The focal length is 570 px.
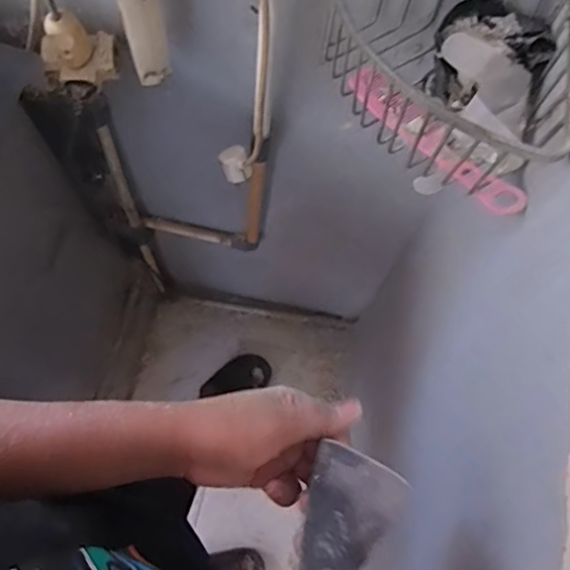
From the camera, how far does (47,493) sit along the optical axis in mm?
398

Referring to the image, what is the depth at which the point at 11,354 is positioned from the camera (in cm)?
73.7

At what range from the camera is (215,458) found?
0.393 metres

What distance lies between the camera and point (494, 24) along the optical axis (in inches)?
21.61

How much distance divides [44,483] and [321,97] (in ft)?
1.758

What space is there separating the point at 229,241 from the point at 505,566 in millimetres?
833

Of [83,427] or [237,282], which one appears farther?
[237,282]

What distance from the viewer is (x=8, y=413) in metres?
0.399

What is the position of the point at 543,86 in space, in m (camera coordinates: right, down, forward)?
(0.221, -0.172, 0.511)

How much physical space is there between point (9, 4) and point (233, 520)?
3.757 ft

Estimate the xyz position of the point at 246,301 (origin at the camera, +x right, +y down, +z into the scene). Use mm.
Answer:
(-105, 40, 1472)

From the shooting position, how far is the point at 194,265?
4.391 feet

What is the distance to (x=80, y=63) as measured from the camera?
0.629m

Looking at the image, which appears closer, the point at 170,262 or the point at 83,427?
the point at 83,427

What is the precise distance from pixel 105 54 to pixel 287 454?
49.3cm

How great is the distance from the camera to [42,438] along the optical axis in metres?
0.391

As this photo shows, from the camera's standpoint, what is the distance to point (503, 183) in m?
0.509

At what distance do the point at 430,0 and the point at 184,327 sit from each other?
42.89 inches

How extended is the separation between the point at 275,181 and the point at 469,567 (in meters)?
0.641

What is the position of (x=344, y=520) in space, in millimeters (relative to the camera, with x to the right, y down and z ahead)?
(37, 152, 382)
